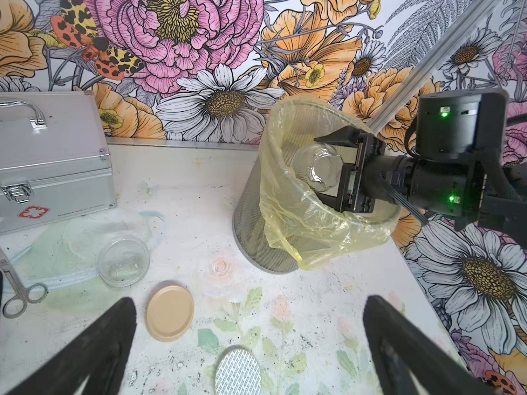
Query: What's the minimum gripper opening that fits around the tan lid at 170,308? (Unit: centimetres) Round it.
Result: approximately 8 centimetres
